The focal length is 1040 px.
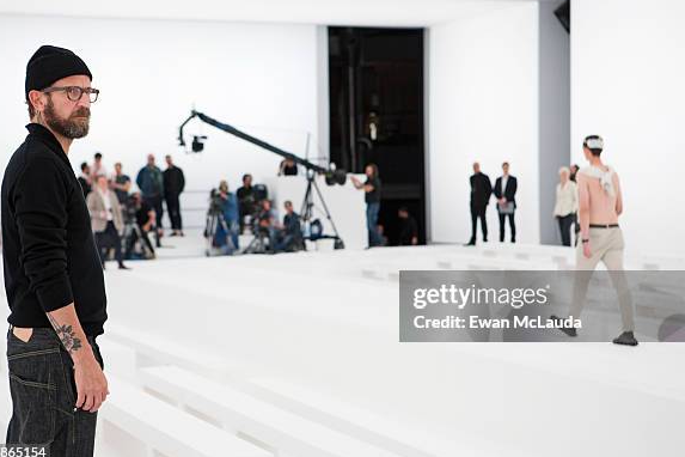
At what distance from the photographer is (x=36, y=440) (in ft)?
8.21

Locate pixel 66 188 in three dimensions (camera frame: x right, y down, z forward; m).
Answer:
(-0.65, -0.09, 2.46)

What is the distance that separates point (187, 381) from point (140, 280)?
20.8 feet

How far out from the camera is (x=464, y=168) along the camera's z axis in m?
21.9

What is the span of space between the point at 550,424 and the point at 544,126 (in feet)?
47.1

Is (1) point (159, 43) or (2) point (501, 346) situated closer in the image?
(2) point (501, 346)

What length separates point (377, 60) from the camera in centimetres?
2289

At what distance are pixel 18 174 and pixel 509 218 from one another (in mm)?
16299

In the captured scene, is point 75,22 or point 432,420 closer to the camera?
point 432,420

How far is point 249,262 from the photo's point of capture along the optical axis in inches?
573

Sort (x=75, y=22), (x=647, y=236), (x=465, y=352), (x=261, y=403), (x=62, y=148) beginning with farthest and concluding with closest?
(x=75, y=22) > (x=647, y=236) > (x=465, y=352) > (x=261, y=403) > (x=62, y=148)

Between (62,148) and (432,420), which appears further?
(432,420)

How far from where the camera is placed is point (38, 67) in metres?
2.52

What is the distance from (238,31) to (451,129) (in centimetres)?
494

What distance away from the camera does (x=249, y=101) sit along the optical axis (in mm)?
21631

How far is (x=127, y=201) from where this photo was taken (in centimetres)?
1553

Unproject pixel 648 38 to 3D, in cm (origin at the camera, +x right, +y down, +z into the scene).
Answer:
(484, -299, 1652)

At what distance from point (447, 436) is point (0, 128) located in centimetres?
1571

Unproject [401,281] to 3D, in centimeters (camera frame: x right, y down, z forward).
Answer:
(71, 65, 1270)

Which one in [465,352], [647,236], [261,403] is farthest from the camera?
[647,236]

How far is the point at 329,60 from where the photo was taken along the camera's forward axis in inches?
880

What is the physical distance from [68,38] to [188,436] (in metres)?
17.7

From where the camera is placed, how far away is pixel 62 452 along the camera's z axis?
2.55 metres
